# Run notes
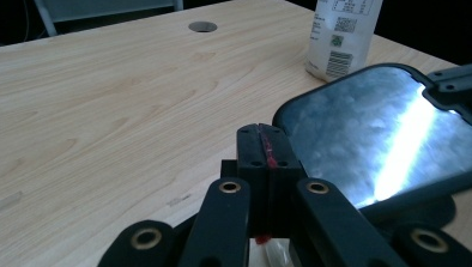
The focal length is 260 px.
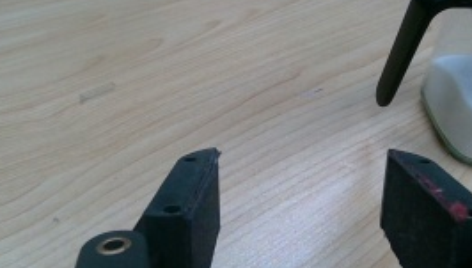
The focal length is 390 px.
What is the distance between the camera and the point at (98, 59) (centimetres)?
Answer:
26.5 cm
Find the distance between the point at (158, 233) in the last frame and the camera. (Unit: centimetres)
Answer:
7.3 cm
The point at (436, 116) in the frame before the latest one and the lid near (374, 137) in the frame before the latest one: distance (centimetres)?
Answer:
4.4 cm
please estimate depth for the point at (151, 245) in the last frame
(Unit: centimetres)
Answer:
7.3 cm
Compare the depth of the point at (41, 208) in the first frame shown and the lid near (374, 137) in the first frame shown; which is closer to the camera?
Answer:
the lid near (374, 137) in the first frame shown
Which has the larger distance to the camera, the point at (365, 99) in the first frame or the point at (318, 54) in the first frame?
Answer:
the point at (318, 54) in the first frame
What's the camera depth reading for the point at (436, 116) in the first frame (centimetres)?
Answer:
11.5 cm
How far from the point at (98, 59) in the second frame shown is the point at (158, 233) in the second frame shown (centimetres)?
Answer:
21.7 cm
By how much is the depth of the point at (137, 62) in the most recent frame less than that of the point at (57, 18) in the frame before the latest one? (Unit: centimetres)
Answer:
105.6 cm
